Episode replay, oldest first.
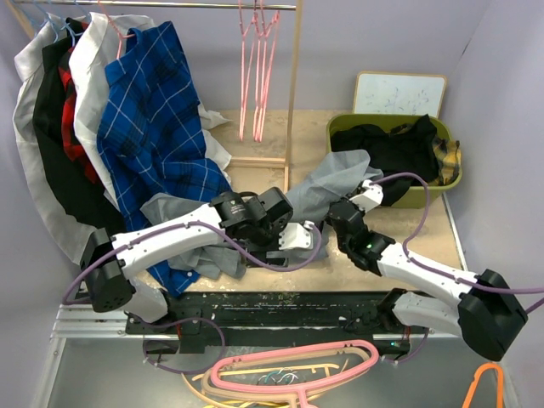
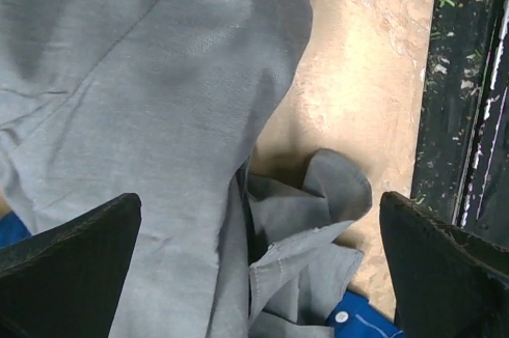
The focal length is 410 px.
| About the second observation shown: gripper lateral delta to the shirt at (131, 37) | 54 millimeters to the left |
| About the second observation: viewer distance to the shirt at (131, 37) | 168 millimeters |
